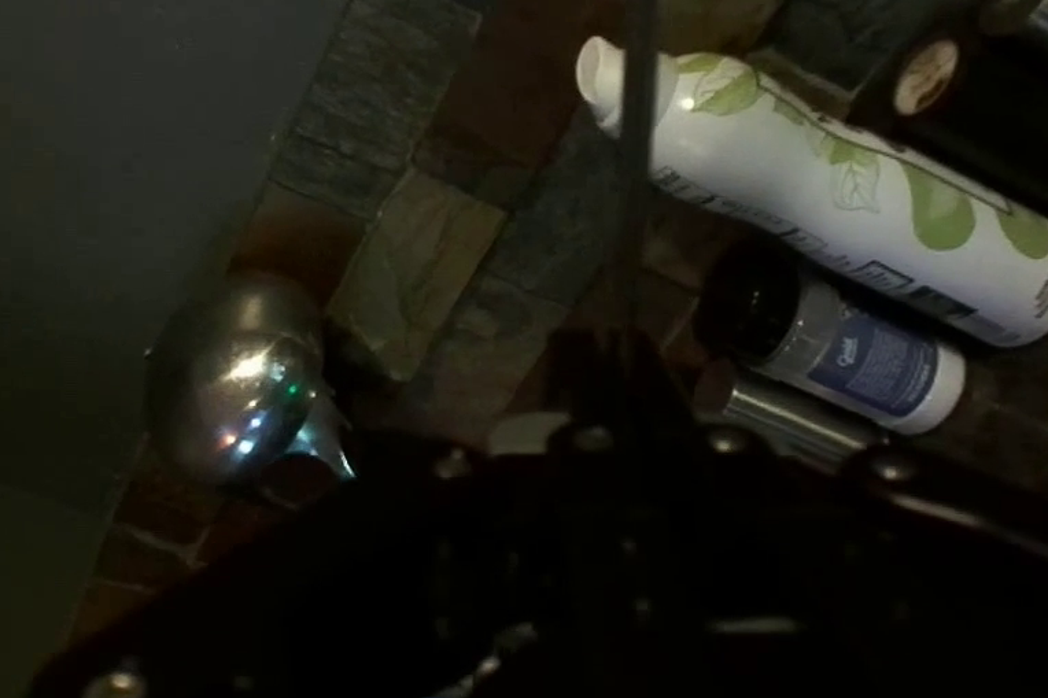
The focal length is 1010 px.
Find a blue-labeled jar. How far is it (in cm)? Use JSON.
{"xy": [866, 359], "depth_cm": 40.0}
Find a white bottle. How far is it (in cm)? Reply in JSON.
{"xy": [860, 187], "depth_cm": 35.5}
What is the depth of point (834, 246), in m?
0.367
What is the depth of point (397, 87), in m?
0.390
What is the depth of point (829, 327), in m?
0.397
